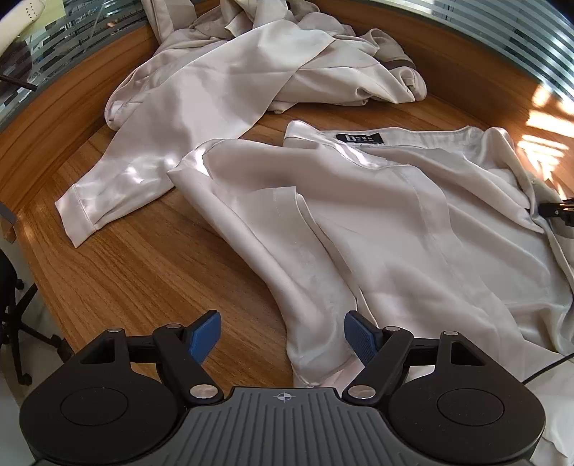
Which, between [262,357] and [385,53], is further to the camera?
[385,53]

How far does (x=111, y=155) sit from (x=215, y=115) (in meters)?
0.150

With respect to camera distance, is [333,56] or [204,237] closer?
[204,237]

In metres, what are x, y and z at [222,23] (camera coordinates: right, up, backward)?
(-0.101, 0.360, -0.314)

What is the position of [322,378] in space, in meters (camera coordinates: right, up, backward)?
(0.028, -0.096, -0.179)

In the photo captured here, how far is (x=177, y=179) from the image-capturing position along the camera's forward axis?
0.725 feet

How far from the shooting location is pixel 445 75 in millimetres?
317

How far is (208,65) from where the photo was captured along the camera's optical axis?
281mm

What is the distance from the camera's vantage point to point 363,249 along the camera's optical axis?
0.224m

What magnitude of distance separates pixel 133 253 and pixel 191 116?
0.173 meters

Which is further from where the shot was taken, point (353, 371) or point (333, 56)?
point (333, 56)

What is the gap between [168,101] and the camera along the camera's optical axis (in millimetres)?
272

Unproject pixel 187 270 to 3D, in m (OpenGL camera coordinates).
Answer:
(-0.085, -0.020, -0.224)

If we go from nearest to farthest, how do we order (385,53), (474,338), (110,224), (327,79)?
1. (474,338)
2. (110,224)
3. (327,79)
4. (385,53)

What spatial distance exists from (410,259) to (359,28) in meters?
0.402

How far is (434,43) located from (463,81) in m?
0.078

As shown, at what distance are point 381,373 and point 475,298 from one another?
20.0cm

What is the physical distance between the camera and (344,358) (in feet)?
0.610

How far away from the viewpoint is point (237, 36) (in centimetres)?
31.3

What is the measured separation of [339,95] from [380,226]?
0.178 meters

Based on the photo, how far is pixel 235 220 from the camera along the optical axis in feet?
0.713

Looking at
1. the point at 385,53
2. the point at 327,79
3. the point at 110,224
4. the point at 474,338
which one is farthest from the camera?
the point at 385,53

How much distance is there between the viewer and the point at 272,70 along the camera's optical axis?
279 mm
